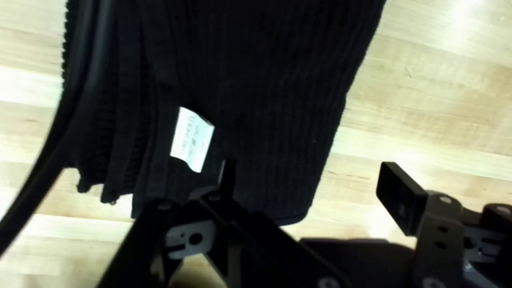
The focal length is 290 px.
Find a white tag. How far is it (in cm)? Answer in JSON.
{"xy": [194, 128], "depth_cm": 22.9}
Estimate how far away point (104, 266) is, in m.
0.299
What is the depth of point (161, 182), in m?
0.245
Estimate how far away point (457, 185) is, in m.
0.304
